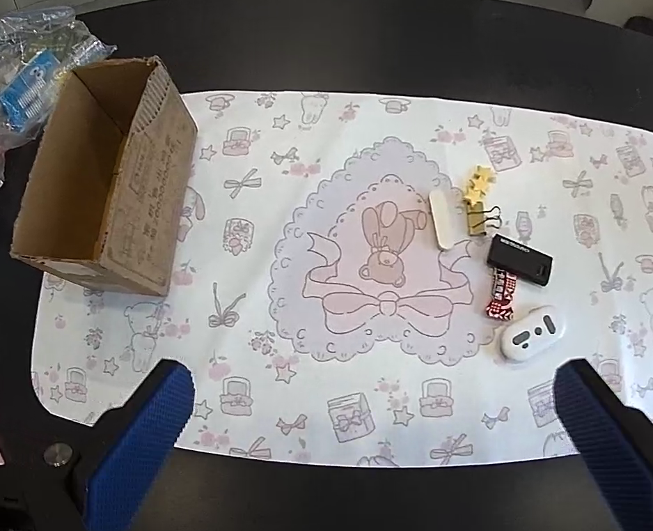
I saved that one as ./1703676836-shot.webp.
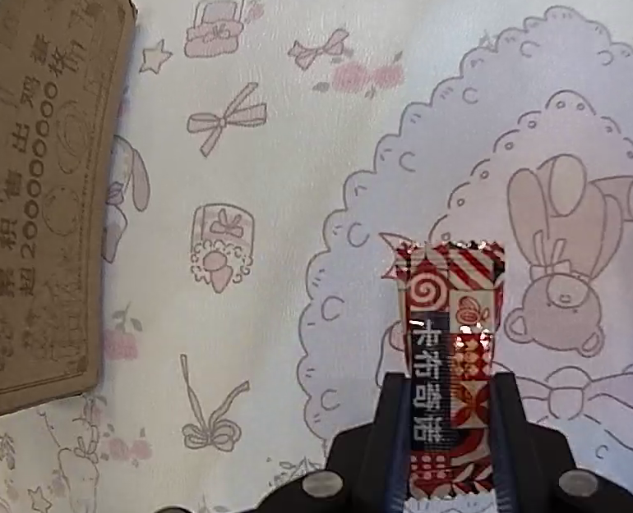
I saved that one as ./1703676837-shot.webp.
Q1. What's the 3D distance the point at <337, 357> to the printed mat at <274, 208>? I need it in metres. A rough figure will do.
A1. 0.07

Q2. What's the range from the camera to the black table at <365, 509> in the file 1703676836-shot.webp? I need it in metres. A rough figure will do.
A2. 0.36

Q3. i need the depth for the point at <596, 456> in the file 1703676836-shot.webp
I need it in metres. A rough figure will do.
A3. 0.08

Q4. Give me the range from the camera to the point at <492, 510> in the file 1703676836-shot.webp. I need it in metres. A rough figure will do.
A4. 0.35

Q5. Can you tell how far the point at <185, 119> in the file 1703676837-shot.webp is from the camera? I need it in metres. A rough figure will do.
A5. 0.24

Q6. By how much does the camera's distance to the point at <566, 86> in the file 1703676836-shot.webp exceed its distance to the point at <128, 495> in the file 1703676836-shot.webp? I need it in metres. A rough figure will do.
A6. 0.38

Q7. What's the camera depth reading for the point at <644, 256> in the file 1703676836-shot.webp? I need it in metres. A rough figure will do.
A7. 0.40

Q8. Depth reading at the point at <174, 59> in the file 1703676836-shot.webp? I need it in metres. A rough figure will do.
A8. 0.50

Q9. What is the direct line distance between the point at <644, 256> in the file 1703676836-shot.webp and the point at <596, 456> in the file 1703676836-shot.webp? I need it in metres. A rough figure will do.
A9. 0.44

